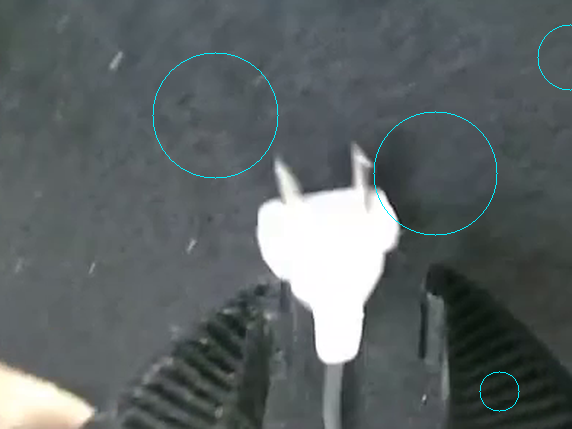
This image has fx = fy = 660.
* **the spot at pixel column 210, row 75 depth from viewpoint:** 11.8 centimetres
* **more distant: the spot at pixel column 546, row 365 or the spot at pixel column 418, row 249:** the spot at pixel column 418, row 249
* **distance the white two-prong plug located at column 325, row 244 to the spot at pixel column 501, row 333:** 3.4 centimetres
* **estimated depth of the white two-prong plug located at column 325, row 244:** 11.8 centimetres
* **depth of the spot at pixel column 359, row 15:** 10.5 centimetres
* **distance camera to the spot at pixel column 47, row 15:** 11.9 centimetres
